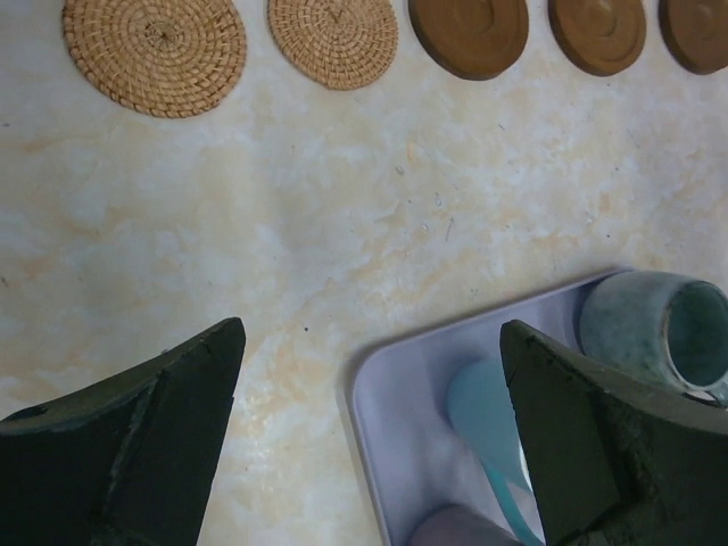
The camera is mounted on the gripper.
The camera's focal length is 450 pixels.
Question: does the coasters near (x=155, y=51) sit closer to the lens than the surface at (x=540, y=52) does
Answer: Yes

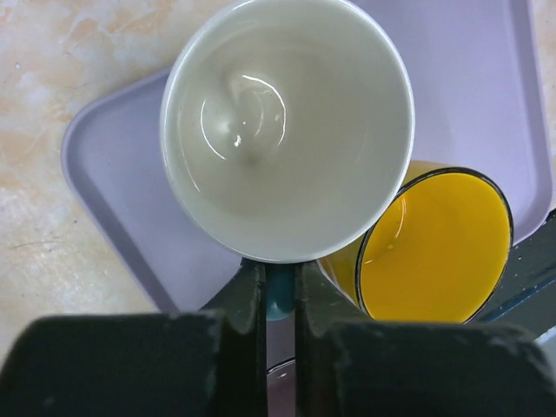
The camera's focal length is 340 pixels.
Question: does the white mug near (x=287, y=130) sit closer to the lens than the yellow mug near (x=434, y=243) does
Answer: Yes

